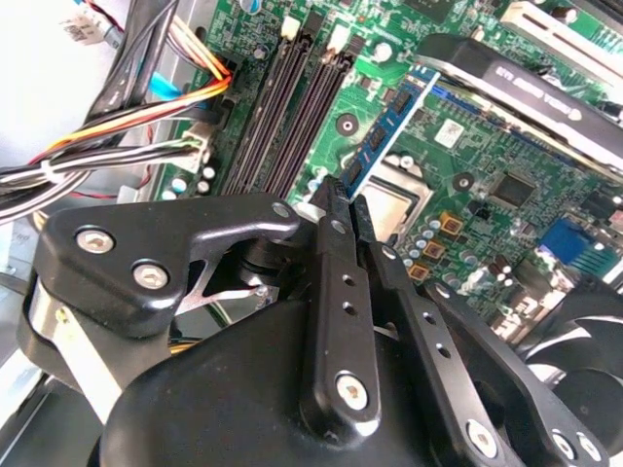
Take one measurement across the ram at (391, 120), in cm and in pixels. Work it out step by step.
Real size ≈ 5.7 cm
Edges: (346, 189), (427, 69)
Apparent size = √((427 - 346)² + (189 - 69)²) = 145 px
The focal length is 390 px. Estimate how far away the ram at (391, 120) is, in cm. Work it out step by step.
Distance = focal length · real size / apparent size = 390 · 5.7 / 145 = 15.3 cm
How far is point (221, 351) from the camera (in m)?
0.07
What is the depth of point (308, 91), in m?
0.19
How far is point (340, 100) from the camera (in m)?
0.20
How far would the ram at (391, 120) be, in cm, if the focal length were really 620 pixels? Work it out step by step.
Distance = focal length · real size / apparent size = 620 · 5.7 / 145 = 24.4 cm
